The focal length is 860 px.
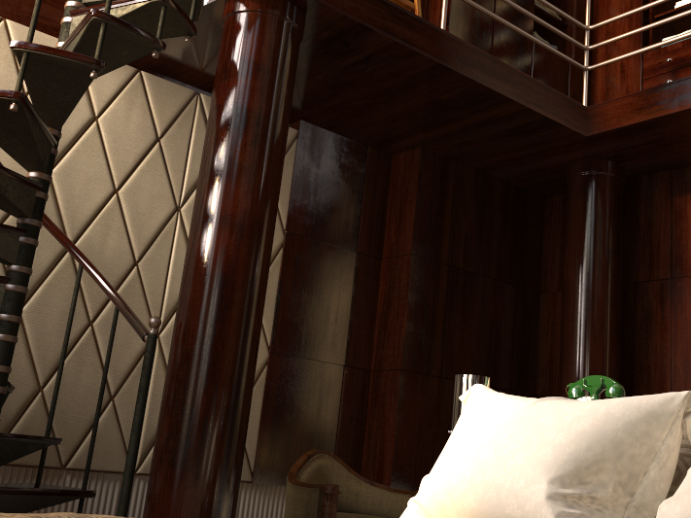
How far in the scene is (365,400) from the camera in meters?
4.54

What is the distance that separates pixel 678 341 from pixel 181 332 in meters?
2.62

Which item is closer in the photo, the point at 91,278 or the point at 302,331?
the point at 91,278

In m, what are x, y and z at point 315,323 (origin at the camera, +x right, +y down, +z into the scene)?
(-0.15, 0.32, 4.40)

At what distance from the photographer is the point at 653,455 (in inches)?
52.6

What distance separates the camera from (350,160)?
4.68m

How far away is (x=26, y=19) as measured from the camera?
378cm

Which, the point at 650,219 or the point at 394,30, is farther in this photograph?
the point at 650,219

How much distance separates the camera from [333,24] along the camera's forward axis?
347cm

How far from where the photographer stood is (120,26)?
285 cm

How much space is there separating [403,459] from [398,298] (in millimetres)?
814

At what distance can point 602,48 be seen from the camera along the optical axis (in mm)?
5369

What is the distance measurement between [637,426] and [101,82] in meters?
3.12

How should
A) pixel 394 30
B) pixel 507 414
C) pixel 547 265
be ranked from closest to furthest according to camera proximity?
pixel 507 414
pixel 394 30
pixel 547 265

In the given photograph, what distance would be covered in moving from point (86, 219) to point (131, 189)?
0.81ft

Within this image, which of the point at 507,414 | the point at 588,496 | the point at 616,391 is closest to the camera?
the point at 588,496

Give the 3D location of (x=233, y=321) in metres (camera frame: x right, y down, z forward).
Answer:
(-0.39, 0.21, 3.04)

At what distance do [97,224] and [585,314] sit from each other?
2430 millimetres

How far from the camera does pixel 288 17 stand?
3329 mm

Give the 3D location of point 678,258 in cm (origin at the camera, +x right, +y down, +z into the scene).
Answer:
(176, 0, 445)

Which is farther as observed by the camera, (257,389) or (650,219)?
(650,219)

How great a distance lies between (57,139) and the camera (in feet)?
10.2

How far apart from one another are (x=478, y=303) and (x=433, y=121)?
3.62ft
